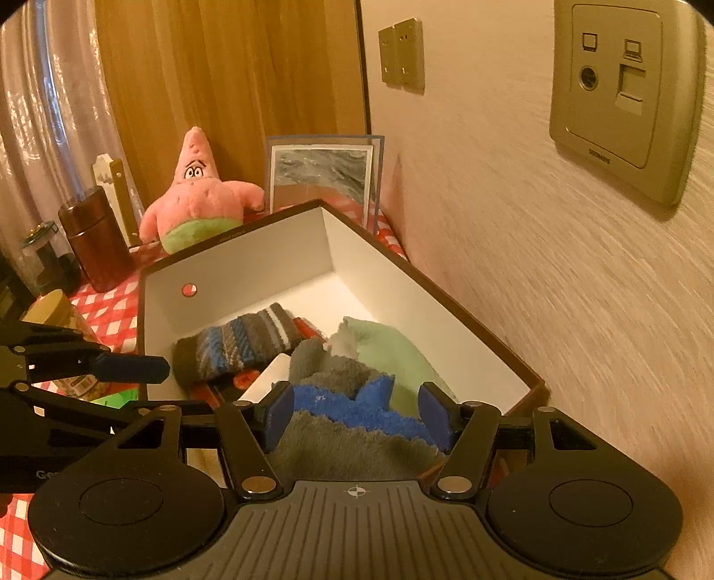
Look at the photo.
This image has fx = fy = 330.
Operator: is the point at (438, 104) nearer to camera compared to the point at (555, 500)
Robot: Nope.
Operator: is the point at (163, 416) nearer to camera compared to the point at (589, 229)
Robot: Yep.
Operator: is the point at (407, 370) nearer to camera compared to the point at (583, 321)
Robot: Nope.
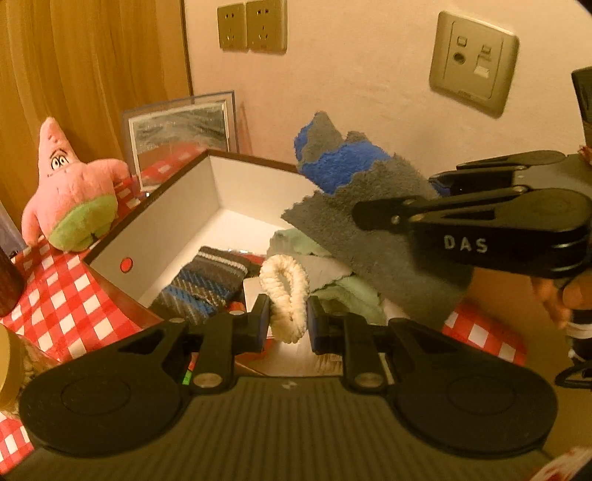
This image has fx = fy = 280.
Operator: is the point at (211, 32) nearer to camera compared to the point at (89, 326)
Robot: Nope.
Operator: is the point at (430, 91) nearer to camera compared to the point at (205, 39)
Robot: Yep.
Operator: is the point at (487, 115) nearer to camera compared to the point at (76, 247)
Robot: Yep.
